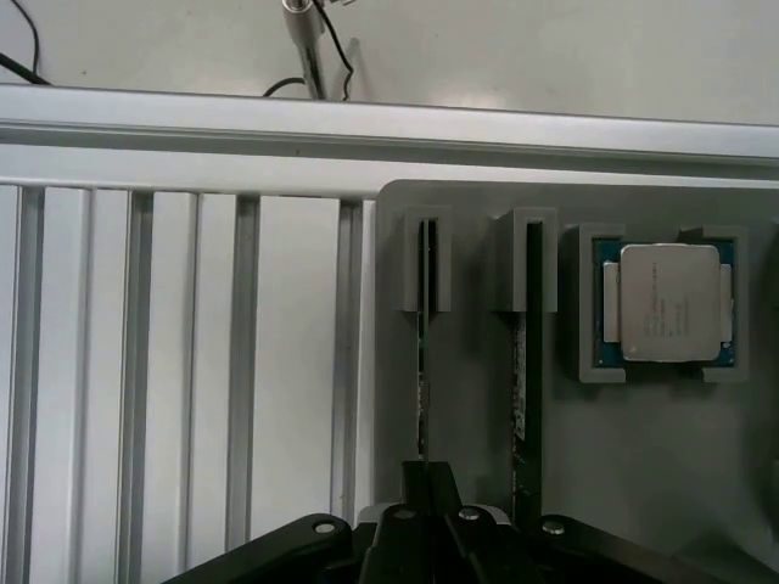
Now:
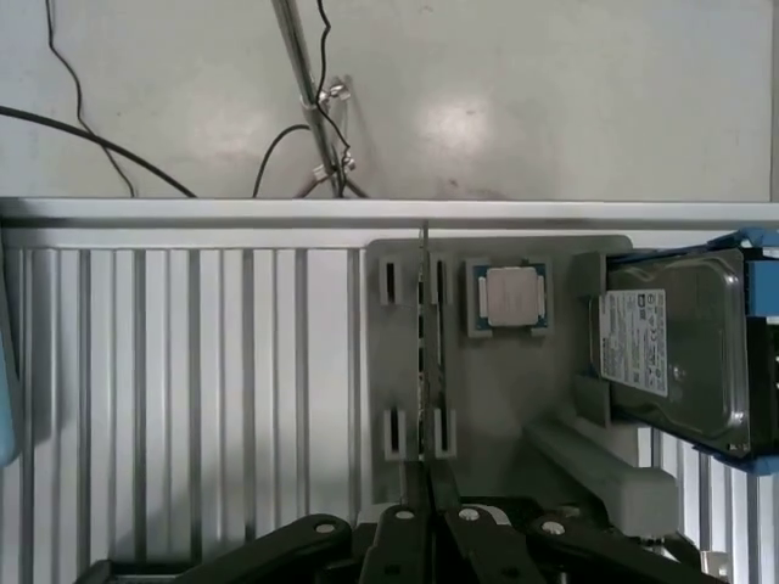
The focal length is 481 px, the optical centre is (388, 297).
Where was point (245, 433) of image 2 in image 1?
[125, 554]
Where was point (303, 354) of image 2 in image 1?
[246, 401]
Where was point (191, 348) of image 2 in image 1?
[24, 382]
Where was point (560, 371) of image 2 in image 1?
[745, 451]
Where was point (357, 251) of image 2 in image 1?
[358, 204]
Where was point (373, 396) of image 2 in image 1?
[380, 490]
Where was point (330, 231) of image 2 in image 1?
[307, 163]
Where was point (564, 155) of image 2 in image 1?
hidden
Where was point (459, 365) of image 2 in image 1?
[552, 434]
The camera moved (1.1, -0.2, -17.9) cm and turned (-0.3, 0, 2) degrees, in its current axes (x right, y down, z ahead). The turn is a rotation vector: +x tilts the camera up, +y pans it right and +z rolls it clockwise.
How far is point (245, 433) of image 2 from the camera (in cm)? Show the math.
Same point in image 1: (125, 554)
Lens distortion: small
Corrected for the turn = (125, 554) rotated by (0.3, 0, -2) degrees = (135, 560)
Shift in y = 560 - 433 = 127 px
Pixels from centre = 560 - 297 = 263 px
Depth = (focal length · move down - pixels from centre · move ahead) / shift = (481 · (-0.2) - 263 · (-17.9)) / 127 = (-96.2 - (-4707.7)) / 127 = 4611.5 / 127 = 36.3 cm
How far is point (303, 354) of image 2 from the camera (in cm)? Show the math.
Same point in image 1: (246, 401)
Lens distortion: small
Corrected for the turn = (246, 401) rotated by (0.3, 0, -2) degrees = (250, 403)
Shift in x = 250 - 303 = -53 px
Pixels from centre = 250 - 388 = -138 px
Depth = (focal length · move right - pixels from centre · move ahead) / shift = (481 · 1.1 - (-138) · (-17.9)) / (-53) = (529.1 - 2470.2) / (-53) = -1941.1 / (-53) = 36.6 cm
